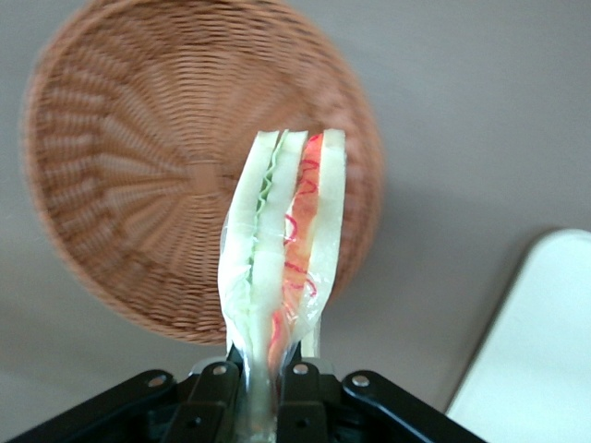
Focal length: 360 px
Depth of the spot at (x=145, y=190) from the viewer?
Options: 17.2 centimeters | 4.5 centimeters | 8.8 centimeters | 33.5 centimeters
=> 33.5 centimeters
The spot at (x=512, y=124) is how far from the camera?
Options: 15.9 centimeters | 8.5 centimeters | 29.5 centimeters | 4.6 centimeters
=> 29.5 centimeters
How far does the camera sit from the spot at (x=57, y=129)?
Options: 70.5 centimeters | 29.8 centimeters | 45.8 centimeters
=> 29.8 centimeters
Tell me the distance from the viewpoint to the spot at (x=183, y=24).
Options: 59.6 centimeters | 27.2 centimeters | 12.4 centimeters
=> 27.2 centimeters
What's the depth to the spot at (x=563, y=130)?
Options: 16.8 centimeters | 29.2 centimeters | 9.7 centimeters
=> 29.2 centimeters
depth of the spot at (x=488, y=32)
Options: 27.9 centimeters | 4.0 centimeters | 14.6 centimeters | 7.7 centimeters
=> 27.9 centimeters
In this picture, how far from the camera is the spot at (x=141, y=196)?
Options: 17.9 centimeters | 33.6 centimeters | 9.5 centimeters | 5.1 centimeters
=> 33.6 centimeters
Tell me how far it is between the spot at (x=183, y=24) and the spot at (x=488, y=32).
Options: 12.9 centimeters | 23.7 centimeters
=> 23.7 centimeters
